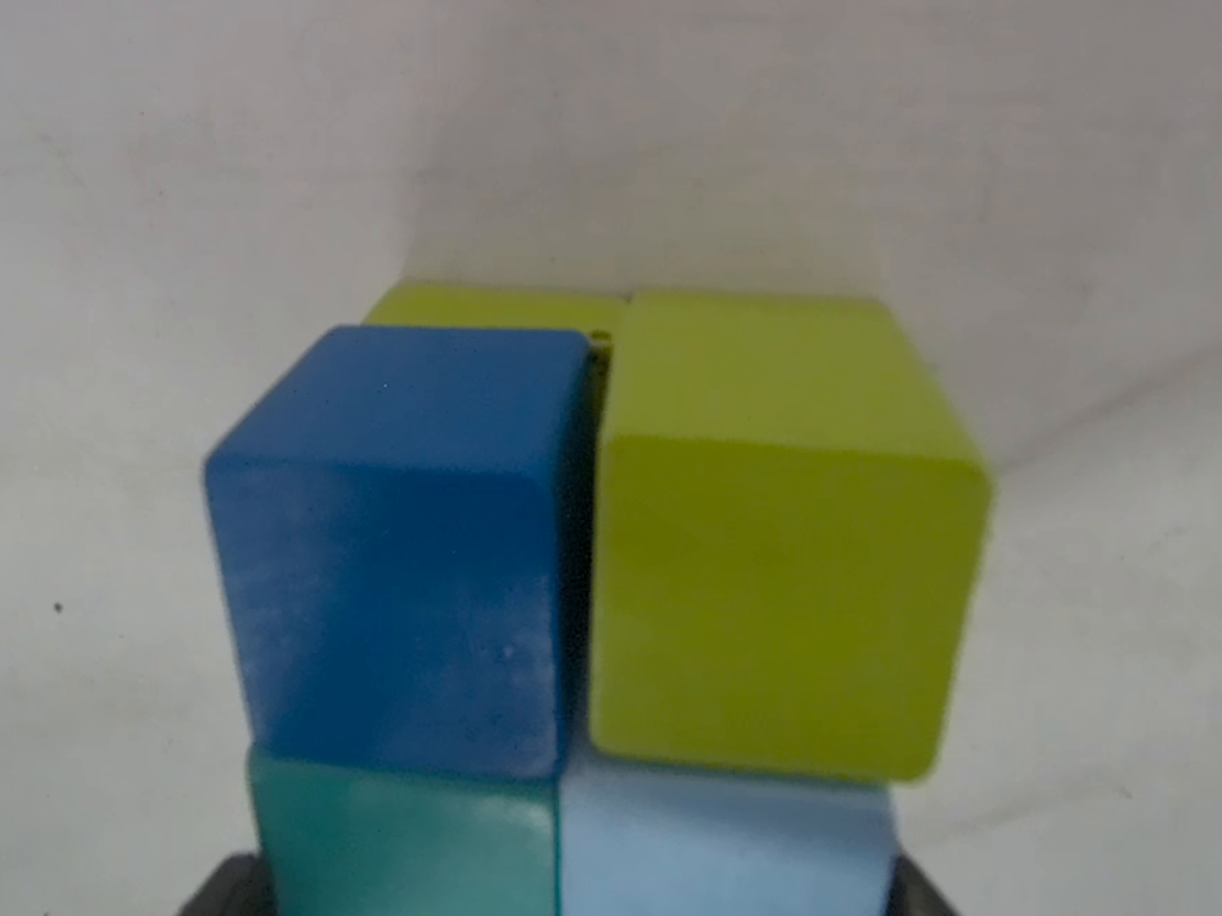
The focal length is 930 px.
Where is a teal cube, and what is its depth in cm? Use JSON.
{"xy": [413, 866], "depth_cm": 9.0}
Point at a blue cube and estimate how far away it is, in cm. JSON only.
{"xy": [403, 475], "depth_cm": 7.5}
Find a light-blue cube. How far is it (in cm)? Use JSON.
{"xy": [725, 873], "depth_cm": 8.4}
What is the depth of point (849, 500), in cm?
7.1
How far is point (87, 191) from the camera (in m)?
0.117
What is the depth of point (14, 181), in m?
0.118
